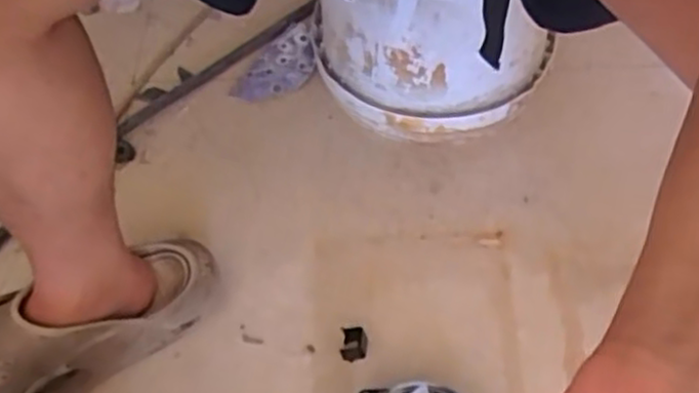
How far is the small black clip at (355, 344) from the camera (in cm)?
75.3
